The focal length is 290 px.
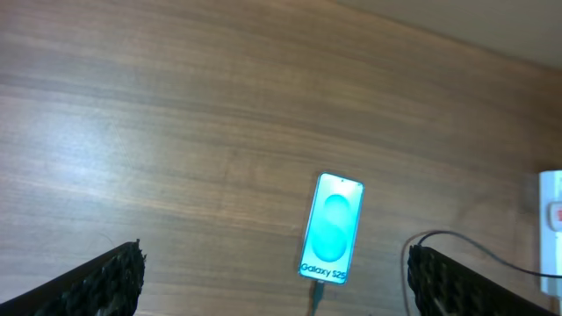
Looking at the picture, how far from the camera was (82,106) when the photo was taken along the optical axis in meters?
0.374

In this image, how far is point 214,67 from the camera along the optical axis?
420mm

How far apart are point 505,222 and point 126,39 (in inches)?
25.94

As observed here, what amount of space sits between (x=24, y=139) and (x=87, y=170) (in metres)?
0.085

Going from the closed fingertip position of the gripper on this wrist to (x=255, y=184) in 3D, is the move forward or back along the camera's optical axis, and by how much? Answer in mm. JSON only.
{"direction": "forward", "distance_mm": 305}

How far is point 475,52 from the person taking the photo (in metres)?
0.525

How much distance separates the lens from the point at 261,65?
1.427ft

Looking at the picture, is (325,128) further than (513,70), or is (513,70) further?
(513,70)

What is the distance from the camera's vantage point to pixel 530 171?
1.640 feet

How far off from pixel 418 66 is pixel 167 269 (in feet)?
1.658

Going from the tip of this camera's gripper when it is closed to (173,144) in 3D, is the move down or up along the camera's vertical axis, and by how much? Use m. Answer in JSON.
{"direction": "up", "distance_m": 0.053}

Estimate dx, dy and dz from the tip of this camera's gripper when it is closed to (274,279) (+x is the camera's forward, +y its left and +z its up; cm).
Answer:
(28.6, 0.9, -12.8)

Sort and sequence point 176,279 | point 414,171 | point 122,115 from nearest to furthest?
point 176,279, point 122,115, point 414,171

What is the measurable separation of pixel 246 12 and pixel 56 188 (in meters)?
0.362

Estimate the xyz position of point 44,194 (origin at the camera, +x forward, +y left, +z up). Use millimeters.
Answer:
(347, 293, -44)

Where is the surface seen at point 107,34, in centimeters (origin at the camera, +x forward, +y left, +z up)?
(39.8, 24.6, 17.5)

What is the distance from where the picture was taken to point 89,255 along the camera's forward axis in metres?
0.344

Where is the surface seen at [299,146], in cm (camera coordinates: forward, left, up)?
(42.3, -2.7, 1.9)

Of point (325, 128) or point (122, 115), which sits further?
point (325, 128)

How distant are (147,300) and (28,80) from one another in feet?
1.062

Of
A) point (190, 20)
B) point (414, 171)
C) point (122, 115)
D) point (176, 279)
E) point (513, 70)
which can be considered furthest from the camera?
point (513, 70)

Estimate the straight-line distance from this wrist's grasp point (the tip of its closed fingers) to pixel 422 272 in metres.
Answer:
0.047

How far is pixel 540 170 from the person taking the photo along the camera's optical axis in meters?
0.504

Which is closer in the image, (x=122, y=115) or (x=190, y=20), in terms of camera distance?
(x=122, y=115)

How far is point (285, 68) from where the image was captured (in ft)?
1.453

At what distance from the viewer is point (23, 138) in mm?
354

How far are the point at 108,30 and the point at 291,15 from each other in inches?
10.76
